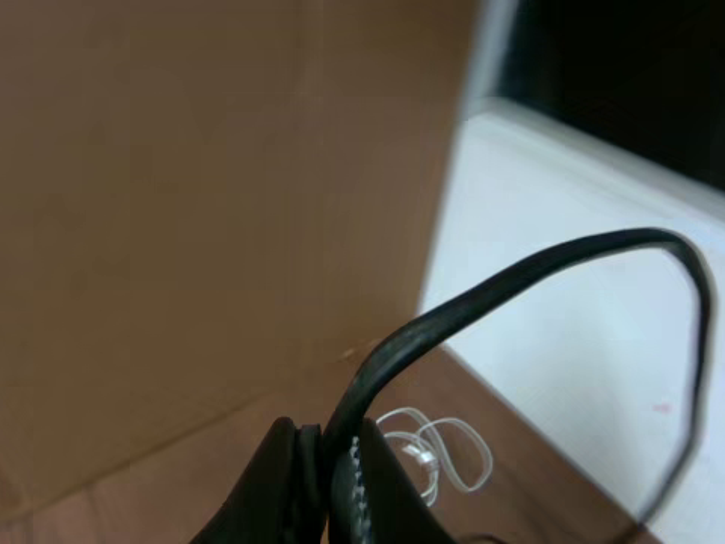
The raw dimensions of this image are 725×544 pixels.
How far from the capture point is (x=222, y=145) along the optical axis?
44.6 cm

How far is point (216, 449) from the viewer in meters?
0.635

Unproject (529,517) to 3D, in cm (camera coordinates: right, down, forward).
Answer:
(20.3, 30.1, 61.4)

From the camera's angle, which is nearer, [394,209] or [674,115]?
[674,115]

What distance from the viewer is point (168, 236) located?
0.465 meters

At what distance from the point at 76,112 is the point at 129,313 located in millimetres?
211

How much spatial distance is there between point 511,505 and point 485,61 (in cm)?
54.6

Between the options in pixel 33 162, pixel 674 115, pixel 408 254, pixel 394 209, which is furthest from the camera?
pixel 408 254

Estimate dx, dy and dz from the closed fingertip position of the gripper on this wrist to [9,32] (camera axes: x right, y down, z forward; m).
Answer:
(-0.225, -0.192, 0.210)

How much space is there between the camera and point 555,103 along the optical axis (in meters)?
0.597

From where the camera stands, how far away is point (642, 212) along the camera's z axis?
510 mm

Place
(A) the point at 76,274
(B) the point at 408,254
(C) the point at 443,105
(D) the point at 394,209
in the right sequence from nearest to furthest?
(A) the point at 76,274, (C) the point at 443,105, (D) the point at 394,209, (B) the point at 408,254

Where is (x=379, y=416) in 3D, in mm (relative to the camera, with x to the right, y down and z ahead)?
(23, 206, 705)

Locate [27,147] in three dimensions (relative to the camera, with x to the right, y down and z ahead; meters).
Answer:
(-0.251, -0.094, 0.348)

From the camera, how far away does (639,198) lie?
0.511 meters

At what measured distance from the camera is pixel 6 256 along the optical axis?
38.0 centimetres

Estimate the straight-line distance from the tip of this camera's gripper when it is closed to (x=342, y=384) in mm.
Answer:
662

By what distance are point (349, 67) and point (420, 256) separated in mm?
330

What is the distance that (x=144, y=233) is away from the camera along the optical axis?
0.446m

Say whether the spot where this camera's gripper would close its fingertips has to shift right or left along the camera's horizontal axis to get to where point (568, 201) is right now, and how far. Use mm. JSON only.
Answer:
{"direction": "right", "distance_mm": 236}

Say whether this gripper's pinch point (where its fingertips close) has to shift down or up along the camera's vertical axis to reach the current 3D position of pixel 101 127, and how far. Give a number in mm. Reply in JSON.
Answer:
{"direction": "up", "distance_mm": 148}

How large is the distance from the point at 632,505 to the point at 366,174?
516 mm

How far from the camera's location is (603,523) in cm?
62.1

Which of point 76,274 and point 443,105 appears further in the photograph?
point 443,105

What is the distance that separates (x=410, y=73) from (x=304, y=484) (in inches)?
20.65

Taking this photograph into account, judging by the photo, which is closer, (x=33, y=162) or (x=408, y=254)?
(x=33, y=162)

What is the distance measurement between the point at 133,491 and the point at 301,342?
0.280 metres
